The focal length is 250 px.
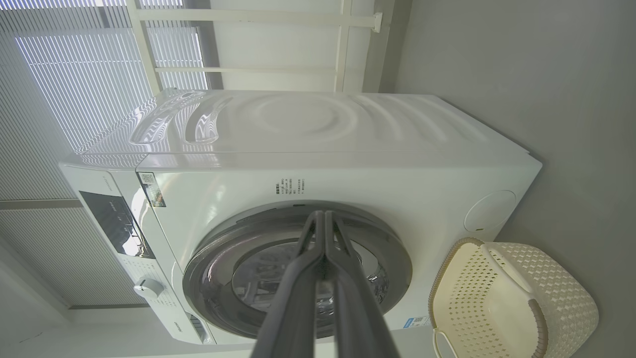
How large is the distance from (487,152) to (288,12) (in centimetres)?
111.4

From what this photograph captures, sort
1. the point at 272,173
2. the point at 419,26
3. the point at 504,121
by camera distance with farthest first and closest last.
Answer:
the point at 419,26 > the point at 504,121 > the point at 272,173

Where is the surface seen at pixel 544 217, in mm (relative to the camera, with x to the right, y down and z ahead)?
(439, 35, 452)

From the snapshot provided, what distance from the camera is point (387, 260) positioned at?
489mm

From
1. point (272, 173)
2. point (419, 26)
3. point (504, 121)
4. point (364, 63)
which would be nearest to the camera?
point (272, 173)

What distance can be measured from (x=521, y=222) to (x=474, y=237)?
0.317ft

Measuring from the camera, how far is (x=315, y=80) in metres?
1.306

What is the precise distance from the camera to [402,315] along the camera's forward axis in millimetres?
675

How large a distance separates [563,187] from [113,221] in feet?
2.725

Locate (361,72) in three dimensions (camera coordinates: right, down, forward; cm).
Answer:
(24.2, -67.9, 130.1)

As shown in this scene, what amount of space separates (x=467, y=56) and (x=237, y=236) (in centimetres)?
75.3

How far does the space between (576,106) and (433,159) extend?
0.248 meters

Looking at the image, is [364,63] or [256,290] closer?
[256,290]

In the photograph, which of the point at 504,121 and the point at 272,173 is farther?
the point at 504,121

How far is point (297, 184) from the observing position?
403 millimetres

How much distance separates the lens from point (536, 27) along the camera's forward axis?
450mm

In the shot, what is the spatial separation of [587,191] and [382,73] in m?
0.925

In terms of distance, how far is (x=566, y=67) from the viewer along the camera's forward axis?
40.0 cm

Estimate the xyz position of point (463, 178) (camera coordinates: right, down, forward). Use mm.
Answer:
(266, -37, 438)

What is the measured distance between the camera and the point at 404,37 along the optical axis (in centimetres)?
101.9

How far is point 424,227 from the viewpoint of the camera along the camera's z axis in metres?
0.491

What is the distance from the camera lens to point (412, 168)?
0.419m
